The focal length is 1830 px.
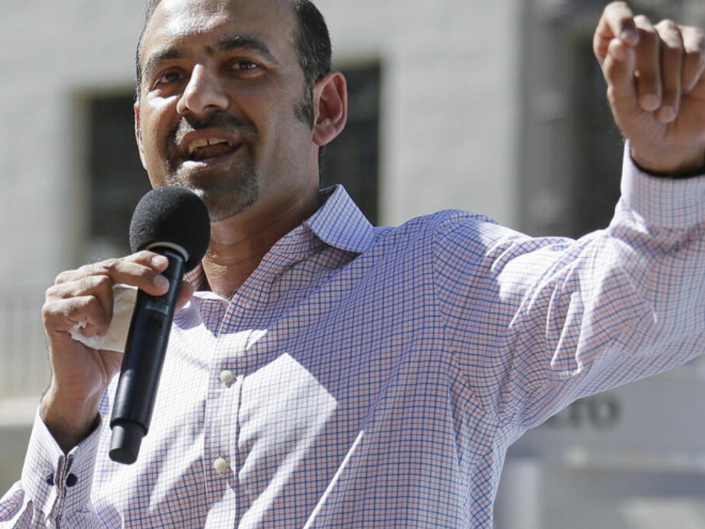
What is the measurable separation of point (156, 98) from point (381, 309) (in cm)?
56

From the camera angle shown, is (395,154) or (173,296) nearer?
(173,296)

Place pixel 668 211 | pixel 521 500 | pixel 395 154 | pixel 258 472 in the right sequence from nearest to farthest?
pixel 668 211 → pixel 258 472 → pixel 521 500 → pixel 395 154

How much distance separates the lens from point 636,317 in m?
2.47

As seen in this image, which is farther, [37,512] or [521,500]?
[521,500]

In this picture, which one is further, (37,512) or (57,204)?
(57,204)

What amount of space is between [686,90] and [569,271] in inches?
16.2

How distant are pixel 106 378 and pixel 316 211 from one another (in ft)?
1.68

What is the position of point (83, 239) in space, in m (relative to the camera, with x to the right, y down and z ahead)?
(-2.37, -0.22, 16.13)

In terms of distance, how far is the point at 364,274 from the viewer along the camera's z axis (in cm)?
297

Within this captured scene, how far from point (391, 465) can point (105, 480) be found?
0.55 metres

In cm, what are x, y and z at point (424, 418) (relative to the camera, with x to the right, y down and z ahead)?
(11, 23, 275)

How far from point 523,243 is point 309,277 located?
0.41 meters

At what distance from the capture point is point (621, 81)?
2.30m

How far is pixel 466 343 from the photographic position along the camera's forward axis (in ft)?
9.09

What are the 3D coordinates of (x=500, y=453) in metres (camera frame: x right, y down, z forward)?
(0.23, 0.30, 2.90)

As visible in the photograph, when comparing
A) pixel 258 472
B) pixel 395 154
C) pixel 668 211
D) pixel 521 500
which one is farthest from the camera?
pixel 395 154

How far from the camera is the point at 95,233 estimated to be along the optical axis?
16211 mm

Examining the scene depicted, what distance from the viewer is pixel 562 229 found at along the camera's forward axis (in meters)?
14.1

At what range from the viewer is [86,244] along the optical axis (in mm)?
16179

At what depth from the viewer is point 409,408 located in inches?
109

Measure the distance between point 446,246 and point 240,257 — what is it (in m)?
0.42

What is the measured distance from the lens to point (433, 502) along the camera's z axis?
2.72 m
